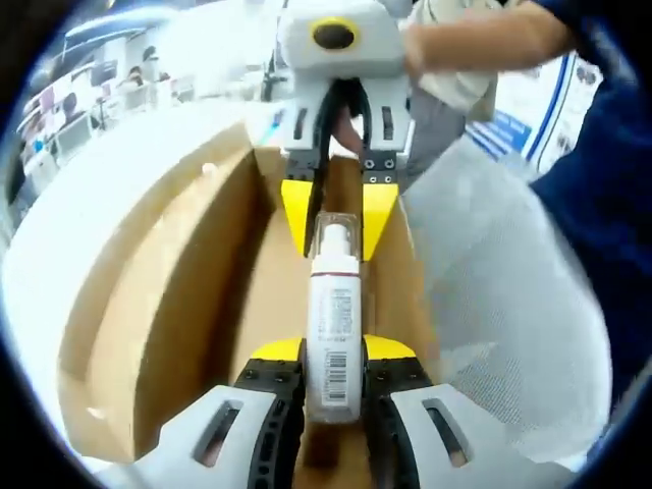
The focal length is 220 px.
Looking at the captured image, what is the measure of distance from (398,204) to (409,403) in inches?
6.61

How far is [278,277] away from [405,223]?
0.440 ft

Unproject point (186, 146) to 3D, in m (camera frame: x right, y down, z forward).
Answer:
(-0.339, -0.222, 0.373)

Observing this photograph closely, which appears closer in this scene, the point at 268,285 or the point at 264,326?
the point at 264,326

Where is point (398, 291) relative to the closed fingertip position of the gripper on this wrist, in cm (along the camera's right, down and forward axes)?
(5.3, -1.2, 3.6)

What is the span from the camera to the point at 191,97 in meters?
2.924

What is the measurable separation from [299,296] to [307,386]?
0.121 meters

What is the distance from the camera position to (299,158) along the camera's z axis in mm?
131

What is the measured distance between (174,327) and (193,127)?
0.598m

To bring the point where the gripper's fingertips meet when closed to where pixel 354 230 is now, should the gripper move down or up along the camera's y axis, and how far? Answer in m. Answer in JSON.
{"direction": "up", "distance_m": 0.058}

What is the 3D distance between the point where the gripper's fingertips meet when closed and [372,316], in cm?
8.9

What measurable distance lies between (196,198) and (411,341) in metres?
0.211

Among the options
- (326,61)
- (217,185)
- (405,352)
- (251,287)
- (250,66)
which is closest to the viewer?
(405,352)

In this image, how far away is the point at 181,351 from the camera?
0.105m

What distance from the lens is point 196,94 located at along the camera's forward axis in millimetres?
2988

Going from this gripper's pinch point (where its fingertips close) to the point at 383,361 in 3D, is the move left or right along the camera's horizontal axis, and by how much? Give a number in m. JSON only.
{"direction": "right", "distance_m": 0.023}

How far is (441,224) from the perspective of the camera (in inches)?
11.05

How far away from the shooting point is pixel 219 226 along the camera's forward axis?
16.5cm

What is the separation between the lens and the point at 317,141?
5.16 inches

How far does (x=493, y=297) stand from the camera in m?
0.184

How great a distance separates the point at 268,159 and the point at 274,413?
0.236 m

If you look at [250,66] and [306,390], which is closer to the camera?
[306,390]

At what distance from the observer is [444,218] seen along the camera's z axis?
0.920 ft

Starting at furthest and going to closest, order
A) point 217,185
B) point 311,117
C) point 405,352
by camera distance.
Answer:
point 217,185, point 311,117, point 405,352

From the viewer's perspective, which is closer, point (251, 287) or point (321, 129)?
point (321, 129)

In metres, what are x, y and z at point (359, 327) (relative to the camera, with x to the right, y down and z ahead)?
(0.013, 0.044, 0.105)

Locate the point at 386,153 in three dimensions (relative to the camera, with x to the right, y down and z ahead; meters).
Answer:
(0.032, -0.054, 0.120)
